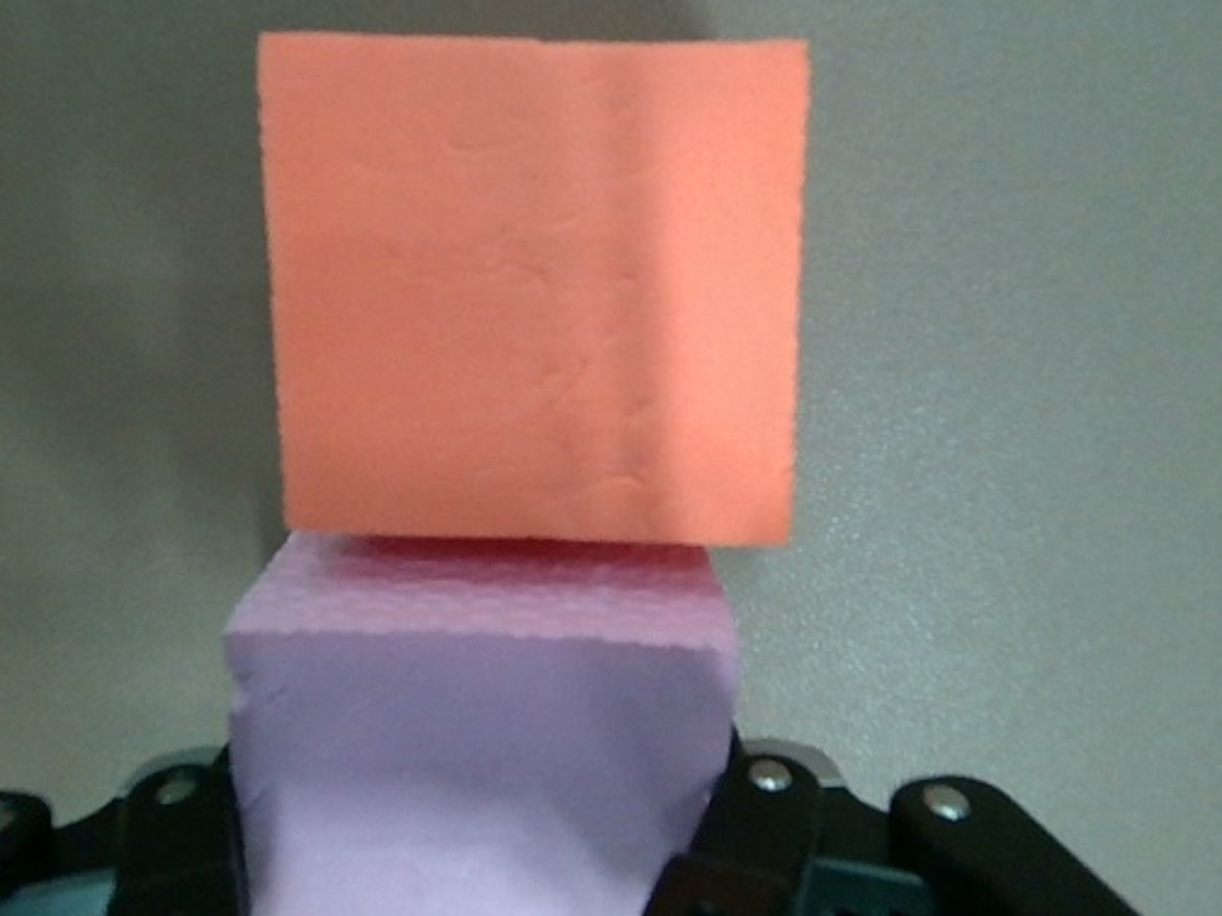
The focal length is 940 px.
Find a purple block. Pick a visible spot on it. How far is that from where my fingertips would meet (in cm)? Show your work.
Where the fingertips would meet: at (497, 683), depth ~ 16.4 cm
Purple block: at (482, 727), depth ~ 10.6 cm
Forward = object depth - fingertip depth = 10.6 - 16.4 = -5.8 cm
Right of the fingertips ~ 0.2 cm
Down from the fingertips ~ -1.6 cm
Total distance = sqrt(forward**2 + right**2 + down**2) = sqrt((-5.8)**2 + 0.2**2 + (-1.6)**2) = 6.0 cm
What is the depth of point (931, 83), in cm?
15.8
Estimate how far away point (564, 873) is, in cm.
11.0
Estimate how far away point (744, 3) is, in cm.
15.8
